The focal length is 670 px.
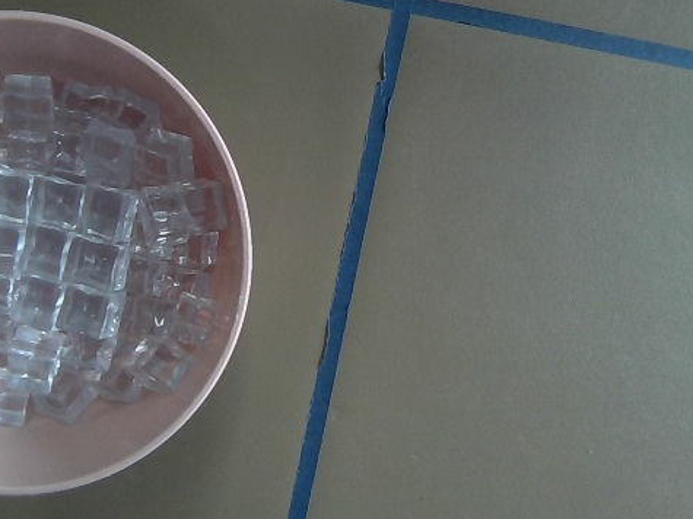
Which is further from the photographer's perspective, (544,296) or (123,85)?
(544,296)

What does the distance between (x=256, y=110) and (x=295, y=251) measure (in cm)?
8.1

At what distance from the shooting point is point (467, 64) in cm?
36.9

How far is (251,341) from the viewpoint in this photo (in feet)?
1.228

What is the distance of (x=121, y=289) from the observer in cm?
31.9

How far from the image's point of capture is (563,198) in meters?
0.376

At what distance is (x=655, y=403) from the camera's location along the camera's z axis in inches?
15.18

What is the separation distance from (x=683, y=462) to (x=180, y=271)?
295 millimetres

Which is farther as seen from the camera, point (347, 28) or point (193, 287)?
point (347, 28)

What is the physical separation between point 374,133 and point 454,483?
0.653 ft

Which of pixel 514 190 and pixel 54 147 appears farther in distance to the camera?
pixel 514 190

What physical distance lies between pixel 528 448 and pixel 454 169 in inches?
6.29

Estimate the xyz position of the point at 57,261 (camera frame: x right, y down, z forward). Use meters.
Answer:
(-0.137, 0.001, 0.314)

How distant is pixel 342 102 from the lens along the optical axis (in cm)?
36.8

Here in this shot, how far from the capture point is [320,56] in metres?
0.365

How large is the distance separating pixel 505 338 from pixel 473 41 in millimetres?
164

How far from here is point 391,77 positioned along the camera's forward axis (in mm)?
368

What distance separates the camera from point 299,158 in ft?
1.209

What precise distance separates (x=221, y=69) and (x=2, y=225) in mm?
139

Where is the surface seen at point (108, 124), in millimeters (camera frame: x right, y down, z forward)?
(-115, -65, 319)

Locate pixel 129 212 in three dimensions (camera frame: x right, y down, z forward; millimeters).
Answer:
(-103, -22, 314)
